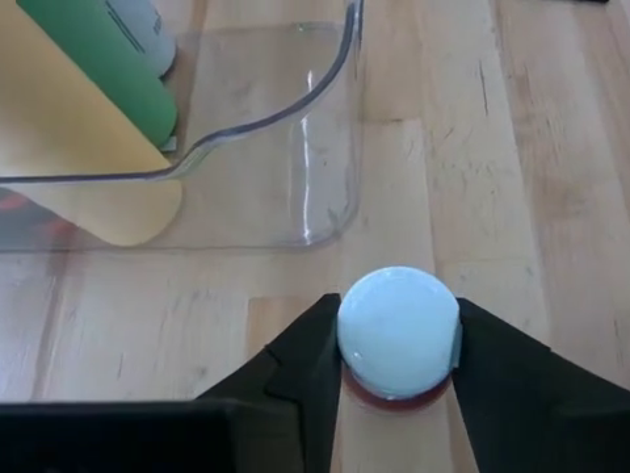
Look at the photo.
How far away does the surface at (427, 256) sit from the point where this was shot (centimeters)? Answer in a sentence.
From where the picture was taken, the surface at (427, 256) is about 19.4 cm away.
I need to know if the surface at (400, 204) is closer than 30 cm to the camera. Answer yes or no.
yes
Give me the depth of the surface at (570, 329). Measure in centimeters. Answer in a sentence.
The estimated depth of the surface at (570, 329) from the camera is 16.9 cm.
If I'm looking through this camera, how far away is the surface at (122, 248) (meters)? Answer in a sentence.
In this image, the depth of the surface at (122, 248) is roughly 0.229 m.
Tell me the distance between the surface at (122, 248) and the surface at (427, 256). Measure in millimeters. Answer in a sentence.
The distance separating the surface at (122, 248) and the surface at (427, 256) is roughly 155 mm.
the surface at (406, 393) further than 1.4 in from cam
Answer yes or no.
yes
